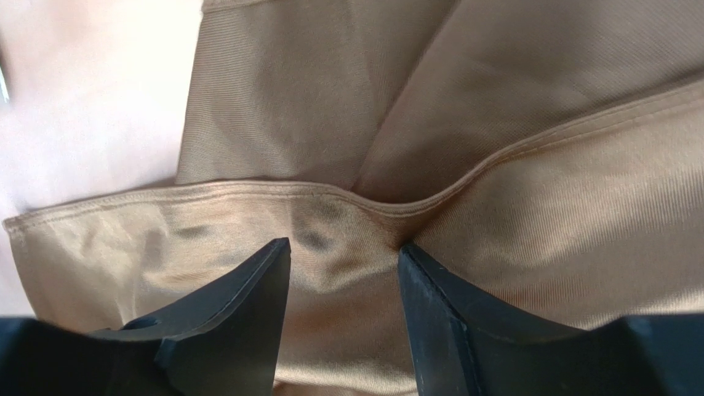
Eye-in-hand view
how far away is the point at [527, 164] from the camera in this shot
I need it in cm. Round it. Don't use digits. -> Twelve centimetres.
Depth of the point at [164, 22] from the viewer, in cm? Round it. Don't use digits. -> Fourteen centimetres.
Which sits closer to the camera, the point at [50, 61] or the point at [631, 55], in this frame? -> The point at [631, 55].
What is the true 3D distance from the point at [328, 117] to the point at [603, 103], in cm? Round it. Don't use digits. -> Eight centimetres.
